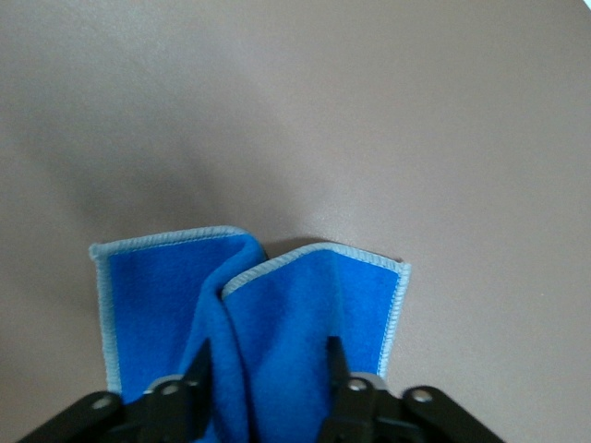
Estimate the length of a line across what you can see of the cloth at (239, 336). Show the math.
Actual span ≈ 15.0 cm
Edges: (100, 314), (387, 361)
Span in the image = sqrt((387 - 100)^2 + (361 - 314)^2) = 291 px
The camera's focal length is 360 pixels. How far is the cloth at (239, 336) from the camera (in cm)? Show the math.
Distance = focal length * actual span / span in the image = 360 * 15.0 / 291 = 18.6 cm
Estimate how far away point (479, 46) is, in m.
0.196
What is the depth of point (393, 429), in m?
0.103
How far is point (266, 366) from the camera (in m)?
0.137
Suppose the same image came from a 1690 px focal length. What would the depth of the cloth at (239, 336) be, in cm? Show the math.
Distance = focal length * actual span / span in the image = 1690 * 15.0 / 291 = 87.1 cm
